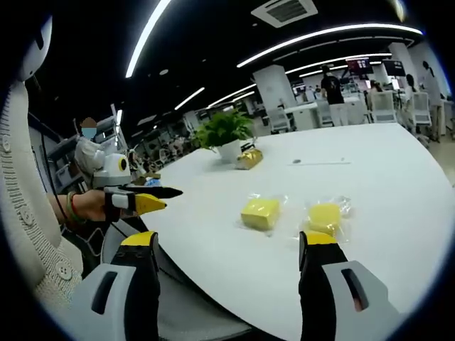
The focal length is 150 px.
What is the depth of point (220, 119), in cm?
86.8
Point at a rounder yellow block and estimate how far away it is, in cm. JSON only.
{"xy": [325, 216], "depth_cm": 25.5}
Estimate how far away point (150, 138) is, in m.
5.19
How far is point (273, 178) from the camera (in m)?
0.58
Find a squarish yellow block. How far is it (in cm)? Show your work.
Pixel: (260, 212)
Opposite edges: (241, 213), (279, 215)
Apparent span = sqrt((279 - 241)^2 + (215 - 213)^2) = 38 px
True span: about 9.9 cm
Distance = focal length * true span / apparent span = 150 * 9.9 / 38 = 39.1 cm
